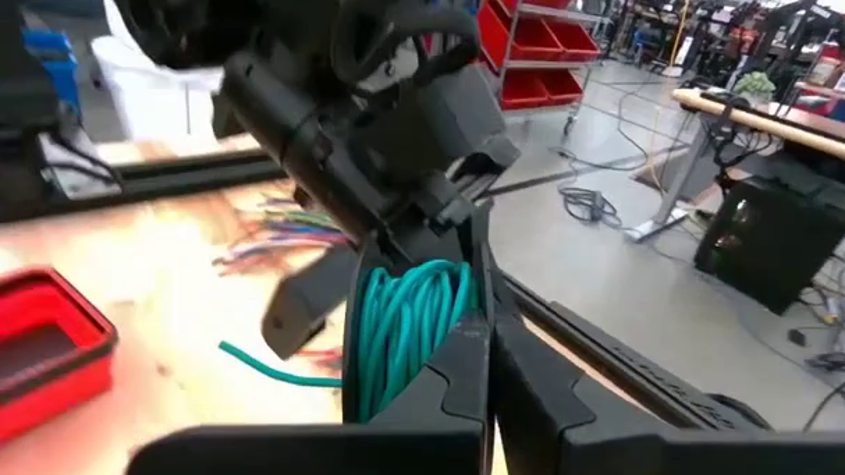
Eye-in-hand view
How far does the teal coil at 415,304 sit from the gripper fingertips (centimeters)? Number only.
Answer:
2
